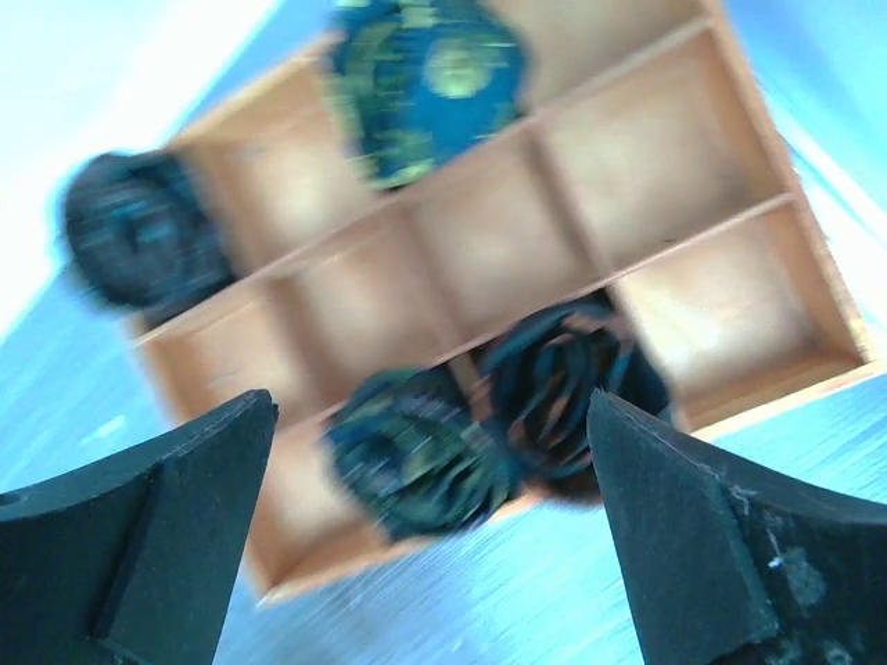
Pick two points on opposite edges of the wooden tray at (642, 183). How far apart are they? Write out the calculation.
True size ≈ 34.3 cm
Edge pixels: (156, 375), (781, 140)
Apparent size = √((781 − 156)² + (375 − 140)²) = 668 px
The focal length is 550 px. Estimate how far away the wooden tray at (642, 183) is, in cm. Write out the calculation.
Depth = focal length × true size / apparent size = 550 × 34.3 / 668 = 28.2 cm
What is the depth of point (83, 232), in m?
0.286
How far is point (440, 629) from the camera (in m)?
0.349
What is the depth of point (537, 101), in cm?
28.8
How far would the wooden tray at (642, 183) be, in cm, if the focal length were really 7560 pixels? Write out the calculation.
Depth = focal length × true size / apparent size = 7560 × 34.3 / 668 = 388.2 cm
